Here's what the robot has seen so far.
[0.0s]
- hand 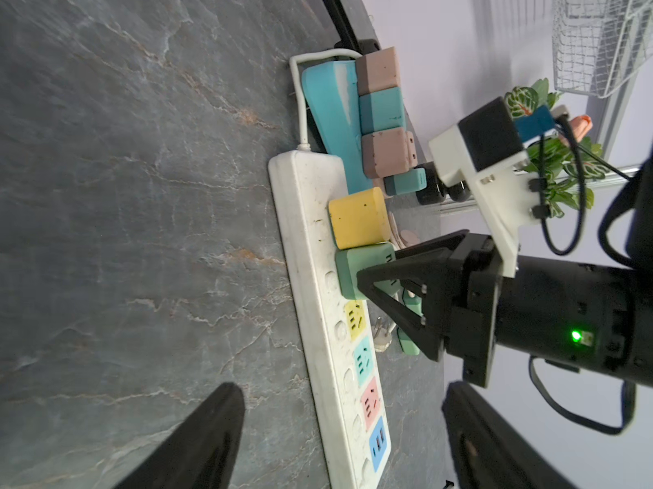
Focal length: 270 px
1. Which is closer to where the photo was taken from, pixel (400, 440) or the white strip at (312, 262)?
The white strip at (312, 262)
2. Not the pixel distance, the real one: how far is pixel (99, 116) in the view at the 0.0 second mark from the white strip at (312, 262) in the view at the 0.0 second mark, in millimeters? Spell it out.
One hundred forty-four millimetres
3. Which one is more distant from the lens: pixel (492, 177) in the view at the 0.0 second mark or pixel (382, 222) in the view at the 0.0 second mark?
Pixel (382, 222) in the view at the 0.0 second mark
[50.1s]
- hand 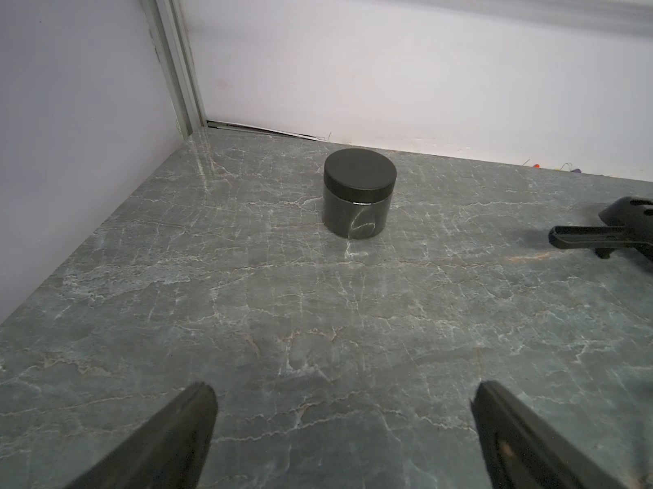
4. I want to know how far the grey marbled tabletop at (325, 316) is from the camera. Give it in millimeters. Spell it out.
Two hundred seventeen millimetres
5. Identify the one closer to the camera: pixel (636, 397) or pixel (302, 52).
Pixel (636, 397)
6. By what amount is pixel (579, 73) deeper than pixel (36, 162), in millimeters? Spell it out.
Ninety-three millimetres
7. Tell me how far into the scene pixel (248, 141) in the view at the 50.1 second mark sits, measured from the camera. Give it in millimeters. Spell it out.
Three hundred ninety-nine millimetres
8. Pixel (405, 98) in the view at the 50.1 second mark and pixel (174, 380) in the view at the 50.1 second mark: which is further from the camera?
Pixel (405, 98) in the view at the 50.1 second mark
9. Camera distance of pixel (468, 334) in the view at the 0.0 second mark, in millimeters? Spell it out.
One hundred forty-nine millimetres
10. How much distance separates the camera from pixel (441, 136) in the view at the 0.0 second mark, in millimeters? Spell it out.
One hundred fifty-five millimetres
